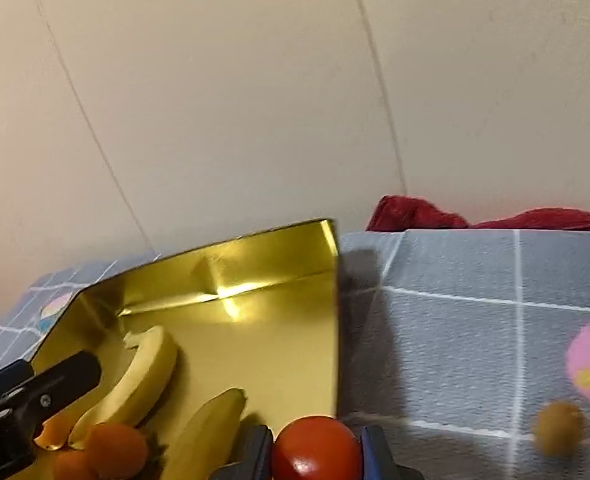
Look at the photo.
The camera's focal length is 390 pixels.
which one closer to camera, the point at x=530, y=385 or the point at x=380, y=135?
point at x=530, y=385
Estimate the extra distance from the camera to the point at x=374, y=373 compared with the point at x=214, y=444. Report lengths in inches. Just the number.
1.6
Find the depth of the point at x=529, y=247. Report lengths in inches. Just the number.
10.7
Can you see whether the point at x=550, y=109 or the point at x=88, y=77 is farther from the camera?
point at x=88, y=77
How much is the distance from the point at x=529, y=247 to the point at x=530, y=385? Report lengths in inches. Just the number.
5.5
